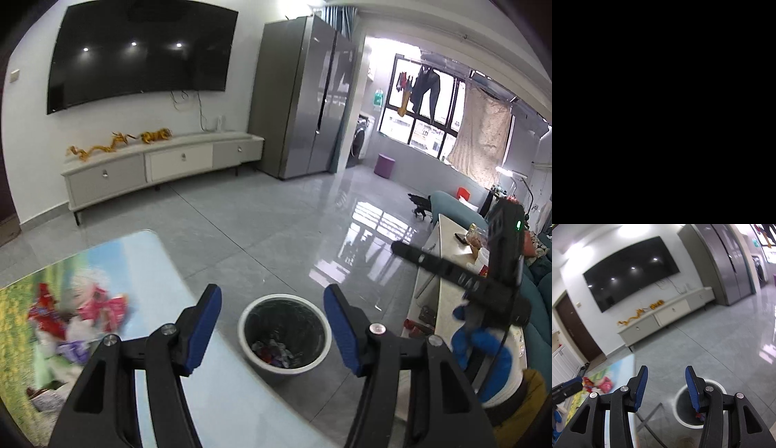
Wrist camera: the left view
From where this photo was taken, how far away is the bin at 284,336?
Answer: The estimated depth of the bin at 284,336 from the camera is 65.3 centimetres.
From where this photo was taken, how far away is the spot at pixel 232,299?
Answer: The estimated depth of the spot at pixel 232,299 from the camera is 87.1 centimetres.
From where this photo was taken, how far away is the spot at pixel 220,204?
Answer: The estimated depth of the spot at pixel 220,204 from the camera is 151.9 centimetres.
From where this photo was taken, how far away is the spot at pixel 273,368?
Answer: The estimated depth of the spot at pixel 273,368 from the camera is 41.8 centimetres.
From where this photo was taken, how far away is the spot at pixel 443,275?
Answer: The estimated depth of the spot at pixel 443,275 from the camera is 13.2 centimetres.
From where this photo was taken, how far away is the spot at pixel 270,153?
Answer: The estimated depth of the spot at pixel 270,153 from the camera is 202.6 centimetres.
